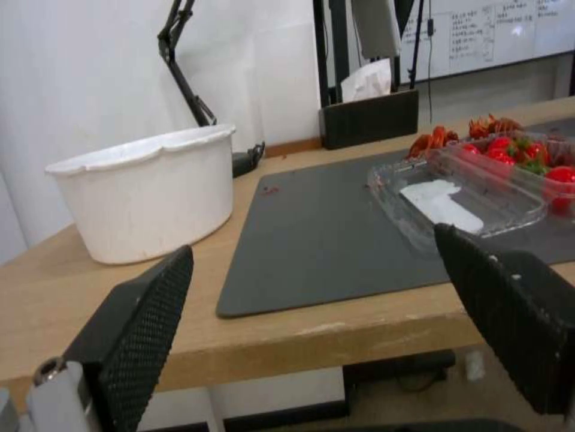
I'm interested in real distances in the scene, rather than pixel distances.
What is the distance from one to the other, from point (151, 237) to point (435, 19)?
8.809 feet

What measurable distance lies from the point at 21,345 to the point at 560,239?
43.2 cm

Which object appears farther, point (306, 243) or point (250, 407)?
point (250, 407)

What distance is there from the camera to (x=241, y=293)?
0.781 feet

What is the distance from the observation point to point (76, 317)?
25.7 centimetres

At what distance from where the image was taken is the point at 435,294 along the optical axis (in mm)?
199

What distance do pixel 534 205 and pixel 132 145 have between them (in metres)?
0.52

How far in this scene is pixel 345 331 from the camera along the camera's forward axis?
18.9cm

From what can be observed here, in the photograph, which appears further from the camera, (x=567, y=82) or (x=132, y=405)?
(x=567, y=82)

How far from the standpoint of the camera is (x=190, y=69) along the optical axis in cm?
77.2

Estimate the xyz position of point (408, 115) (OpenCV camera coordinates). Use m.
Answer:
(0.298, -0.190, 0.701)

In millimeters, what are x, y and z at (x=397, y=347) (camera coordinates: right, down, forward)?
(73, 61, 189)

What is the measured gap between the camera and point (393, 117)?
0.70 meters

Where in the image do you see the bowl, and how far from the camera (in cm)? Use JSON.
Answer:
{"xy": [150, 192], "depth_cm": 30.5}

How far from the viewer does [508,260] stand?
85mm

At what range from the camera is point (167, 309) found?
0.10 metres

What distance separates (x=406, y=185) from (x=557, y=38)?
10.293 ft

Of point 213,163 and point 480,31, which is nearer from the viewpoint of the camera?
point 213,163
